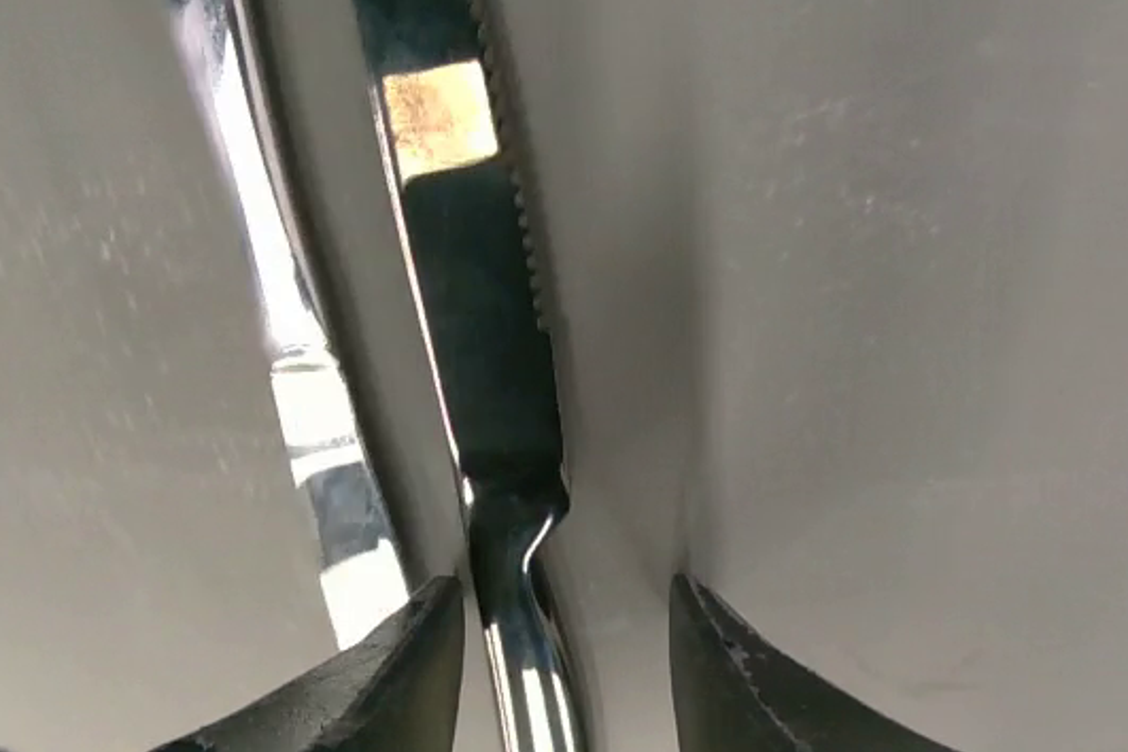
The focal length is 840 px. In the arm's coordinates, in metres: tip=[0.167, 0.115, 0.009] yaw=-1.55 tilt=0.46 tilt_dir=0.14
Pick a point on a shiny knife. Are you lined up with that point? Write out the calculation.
Shiny knife: at (438, 79)
Going straight down, the gripper lands at: (566, 585)
Offset right in the picture ≈ -0.017 m
Offset up in the picture ≈ 0.082 m
Picture right, in the arm's axes = (cos(yaw), sin(yaw)) = (cos(-1.55), sin(-1.55)) = (0.021, -1.000)
Picture up, in the arm's axes = (-sin(yaw), cos(yaw)) = (1.000, 0.021)
Move = offset right × picture right + offset up × picture up = -0.017 × (0.021, -1.000) + 0.082 × (1.000, 0.021) = (0.082, 0.019) m
New position = tip + move = (0.167, 0.115) + (0.082, 0.019) = (0.249, 0.134) m
Distance to move = √(0.082² + 0.019²) = 0.084 m
Lined up (within 0.02 m)? 0.084 ≥ 0.02, so no
